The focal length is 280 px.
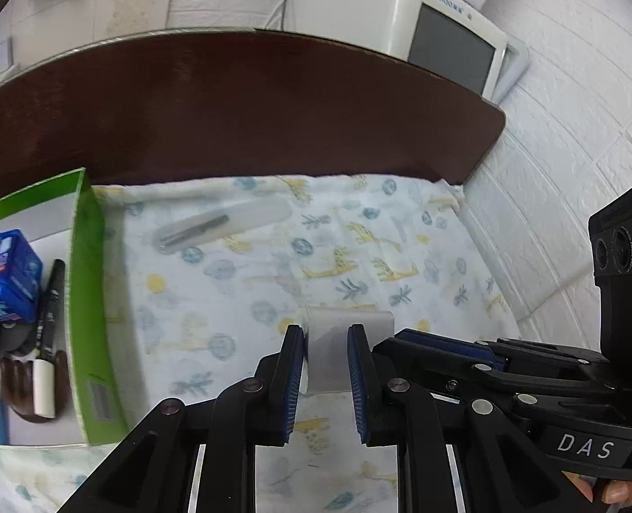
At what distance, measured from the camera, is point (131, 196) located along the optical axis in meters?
0.216

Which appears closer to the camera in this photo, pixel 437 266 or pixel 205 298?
pixel 205 298

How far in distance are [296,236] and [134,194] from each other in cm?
16.7

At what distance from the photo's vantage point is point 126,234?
8.18 inches

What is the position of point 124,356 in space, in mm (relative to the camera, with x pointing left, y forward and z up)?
(146, 161, -75)

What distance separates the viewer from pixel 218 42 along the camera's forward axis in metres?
0.136

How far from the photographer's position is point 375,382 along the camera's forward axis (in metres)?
0.080

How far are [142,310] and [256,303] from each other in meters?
0.096

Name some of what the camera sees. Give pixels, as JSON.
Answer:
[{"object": "clear capsule-shaped case", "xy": [223, 227]}, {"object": "brown headboard", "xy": [241, 104]}, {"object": "green box", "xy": [87, 314]}]

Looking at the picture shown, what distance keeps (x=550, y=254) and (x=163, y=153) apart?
0.483 m

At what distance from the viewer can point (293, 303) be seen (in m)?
0.227

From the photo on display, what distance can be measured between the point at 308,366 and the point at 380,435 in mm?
68

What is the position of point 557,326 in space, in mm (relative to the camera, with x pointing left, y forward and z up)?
(-350, 276, -104)

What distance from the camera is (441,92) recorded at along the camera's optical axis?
227 mm

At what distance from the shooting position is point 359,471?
16.0 cm

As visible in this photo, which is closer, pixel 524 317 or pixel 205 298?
pixel 205 298

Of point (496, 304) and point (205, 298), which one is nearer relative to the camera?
point (205, 298)

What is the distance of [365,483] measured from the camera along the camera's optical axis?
15.4cm
